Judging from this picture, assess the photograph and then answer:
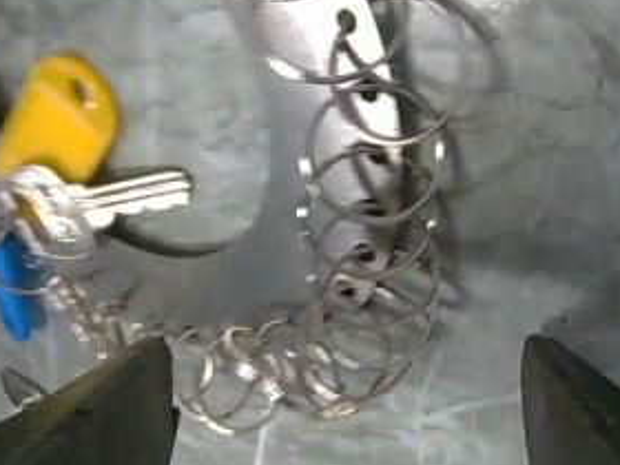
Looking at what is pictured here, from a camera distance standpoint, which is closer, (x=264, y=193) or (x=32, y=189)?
(x=264, y=193)

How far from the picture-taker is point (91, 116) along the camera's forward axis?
7.26 inches

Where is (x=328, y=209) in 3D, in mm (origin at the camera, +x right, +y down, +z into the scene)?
(4, -4, 161)

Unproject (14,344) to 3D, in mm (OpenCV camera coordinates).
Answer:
(-94, 36, 285)

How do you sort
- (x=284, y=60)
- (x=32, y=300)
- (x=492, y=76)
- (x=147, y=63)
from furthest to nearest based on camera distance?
(x=32, y=300)
(x=147, y=63)
(x=284, y=60)
(x=492, y=76)

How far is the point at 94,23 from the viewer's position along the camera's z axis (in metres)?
0.174

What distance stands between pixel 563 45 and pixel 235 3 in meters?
0.058

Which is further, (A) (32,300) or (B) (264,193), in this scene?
(A) (32,300)

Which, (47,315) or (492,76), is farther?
(47,315)

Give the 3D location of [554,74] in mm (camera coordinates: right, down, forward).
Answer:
(34, -22, 120)

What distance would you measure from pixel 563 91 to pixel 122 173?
10.8cm

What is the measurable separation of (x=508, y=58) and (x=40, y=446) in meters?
0.079

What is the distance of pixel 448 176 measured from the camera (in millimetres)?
141

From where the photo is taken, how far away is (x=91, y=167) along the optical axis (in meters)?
0.193

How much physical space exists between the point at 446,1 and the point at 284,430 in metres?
0.125

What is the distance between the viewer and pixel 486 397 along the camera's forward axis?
0.537 feet

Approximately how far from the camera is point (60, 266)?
217 millimetres

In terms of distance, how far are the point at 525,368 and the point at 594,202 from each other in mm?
37

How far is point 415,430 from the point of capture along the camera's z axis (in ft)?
0.600

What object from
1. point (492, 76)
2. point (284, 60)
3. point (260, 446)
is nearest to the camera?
point (492, 76)

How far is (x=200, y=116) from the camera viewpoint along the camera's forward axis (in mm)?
170

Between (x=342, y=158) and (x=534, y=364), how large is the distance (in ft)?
0.157

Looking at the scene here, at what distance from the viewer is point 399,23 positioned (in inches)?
5.15
